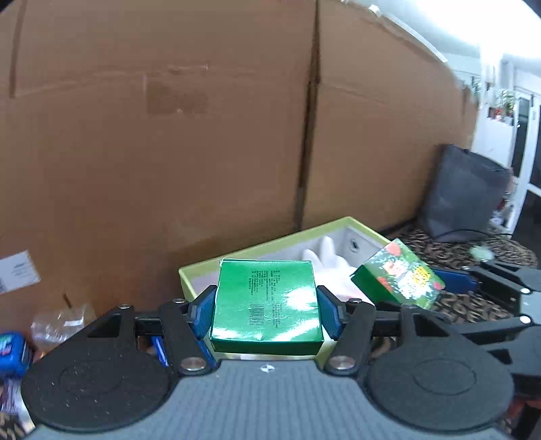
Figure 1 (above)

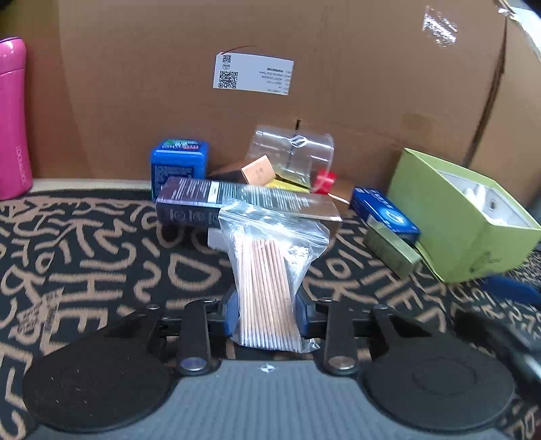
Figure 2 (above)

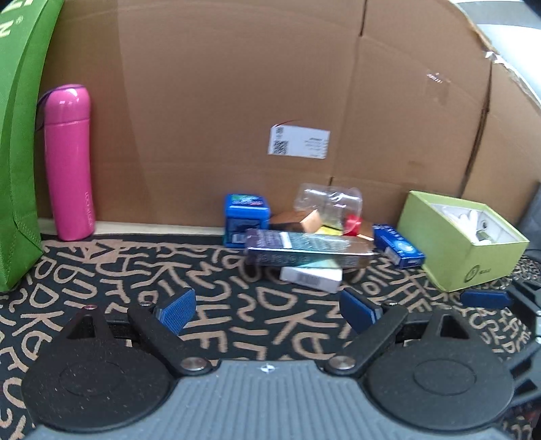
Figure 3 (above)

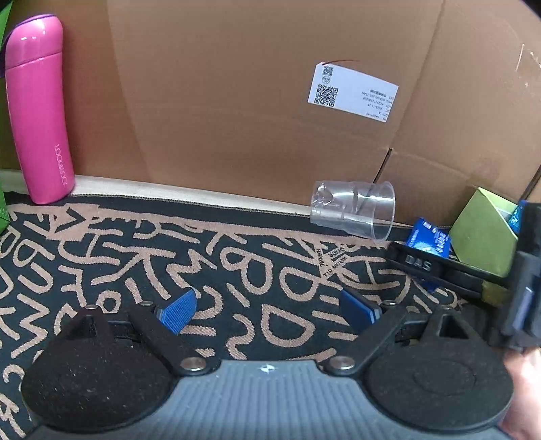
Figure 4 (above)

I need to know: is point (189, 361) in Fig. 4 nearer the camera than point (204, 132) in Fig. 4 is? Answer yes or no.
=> Yes
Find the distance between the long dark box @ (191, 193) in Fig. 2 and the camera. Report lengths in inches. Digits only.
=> 7.2
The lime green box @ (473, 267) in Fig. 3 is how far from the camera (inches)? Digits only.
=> 10.5
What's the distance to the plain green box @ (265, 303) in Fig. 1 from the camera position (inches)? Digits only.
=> 5.2
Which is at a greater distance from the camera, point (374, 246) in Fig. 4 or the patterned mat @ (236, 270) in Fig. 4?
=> point (374, 246) in Fig. 4
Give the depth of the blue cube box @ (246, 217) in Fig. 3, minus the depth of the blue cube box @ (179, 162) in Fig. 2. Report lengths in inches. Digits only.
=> 3.3
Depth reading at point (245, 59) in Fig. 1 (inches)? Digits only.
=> 8.7
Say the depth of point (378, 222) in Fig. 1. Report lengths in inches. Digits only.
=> 19.7
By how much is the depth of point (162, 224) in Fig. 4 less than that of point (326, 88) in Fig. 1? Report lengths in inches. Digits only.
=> 2.9
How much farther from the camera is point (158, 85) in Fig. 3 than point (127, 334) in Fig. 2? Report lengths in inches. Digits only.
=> 6.6
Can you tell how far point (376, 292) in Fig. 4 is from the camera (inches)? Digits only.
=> 8.0
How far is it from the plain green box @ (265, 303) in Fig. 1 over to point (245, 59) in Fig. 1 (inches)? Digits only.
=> 9.3
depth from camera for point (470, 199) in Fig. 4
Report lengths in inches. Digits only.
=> 10.6
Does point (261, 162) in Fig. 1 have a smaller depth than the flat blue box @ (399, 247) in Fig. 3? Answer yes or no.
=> Yes
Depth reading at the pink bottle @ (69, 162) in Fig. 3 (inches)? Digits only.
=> 8.7
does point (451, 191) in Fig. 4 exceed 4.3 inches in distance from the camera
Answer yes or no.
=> Yes
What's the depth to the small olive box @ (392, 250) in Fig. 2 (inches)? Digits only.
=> 8.6
